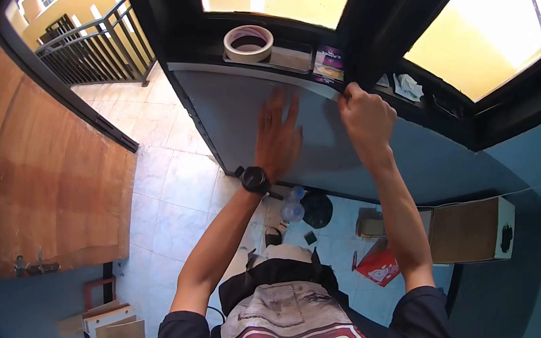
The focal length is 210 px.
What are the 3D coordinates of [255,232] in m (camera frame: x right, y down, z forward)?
(-0.103, 0.424, 1.362)

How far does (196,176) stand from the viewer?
1467mm

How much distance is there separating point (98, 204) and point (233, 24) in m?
1.296

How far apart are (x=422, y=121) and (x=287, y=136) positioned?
1.098 feet

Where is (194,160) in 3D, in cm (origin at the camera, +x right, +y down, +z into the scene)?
(-56.7, -7.1, 150.2)

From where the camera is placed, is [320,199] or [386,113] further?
[320,199]

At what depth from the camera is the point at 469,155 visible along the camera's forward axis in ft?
1.362

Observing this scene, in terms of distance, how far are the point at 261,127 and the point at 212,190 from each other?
1.132 meters

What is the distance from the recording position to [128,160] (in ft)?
4.304

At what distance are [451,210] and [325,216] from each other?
33.64 inches

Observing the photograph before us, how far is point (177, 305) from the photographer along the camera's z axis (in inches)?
11.70

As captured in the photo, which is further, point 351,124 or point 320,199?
point 320,199

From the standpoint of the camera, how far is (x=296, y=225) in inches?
54.73

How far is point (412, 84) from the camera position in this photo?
1.138 ft

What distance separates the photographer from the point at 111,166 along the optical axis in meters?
1.104

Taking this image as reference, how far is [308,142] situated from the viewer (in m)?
0.688

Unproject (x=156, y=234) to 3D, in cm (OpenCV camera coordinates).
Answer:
(-83.4, 46.3, 131.5)

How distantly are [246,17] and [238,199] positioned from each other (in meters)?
0.358

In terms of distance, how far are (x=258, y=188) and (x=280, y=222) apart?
1.052m

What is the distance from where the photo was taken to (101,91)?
63.15 inches
